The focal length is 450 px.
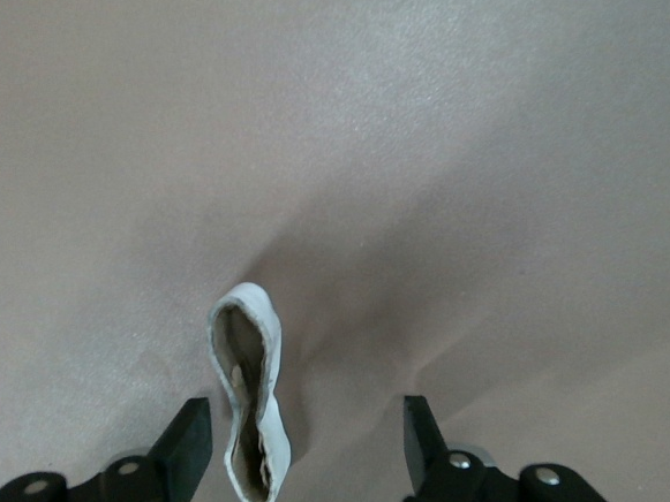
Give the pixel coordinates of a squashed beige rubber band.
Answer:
(250,395)

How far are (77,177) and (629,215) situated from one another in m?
0.182

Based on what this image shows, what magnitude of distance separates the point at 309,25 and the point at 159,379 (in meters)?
0.132

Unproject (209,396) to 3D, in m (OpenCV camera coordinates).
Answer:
(-0.046, 0.053, 0.162)

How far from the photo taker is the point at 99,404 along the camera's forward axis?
0.546ft

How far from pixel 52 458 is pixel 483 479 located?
162 millimetres

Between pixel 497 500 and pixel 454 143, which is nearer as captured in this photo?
pixel 497 500

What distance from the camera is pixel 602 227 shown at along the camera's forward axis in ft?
0.468

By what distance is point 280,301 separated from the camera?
154 mm

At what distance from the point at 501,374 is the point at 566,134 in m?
0.083

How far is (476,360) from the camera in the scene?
0.505 feet

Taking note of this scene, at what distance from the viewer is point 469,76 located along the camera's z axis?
5.38 inches

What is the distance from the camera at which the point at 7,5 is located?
0.142 meters

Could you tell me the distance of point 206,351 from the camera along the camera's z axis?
0.523ft

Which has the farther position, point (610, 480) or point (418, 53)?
point (610, 480)

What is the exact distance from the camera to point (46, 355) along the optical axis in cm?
16.4

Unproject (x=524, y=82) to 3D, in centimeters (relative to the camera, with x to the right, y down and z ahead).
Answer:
(5.8, -5.2, 13.6)

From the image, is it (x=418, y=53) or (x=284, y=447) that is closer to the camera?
(x=418, y=53)
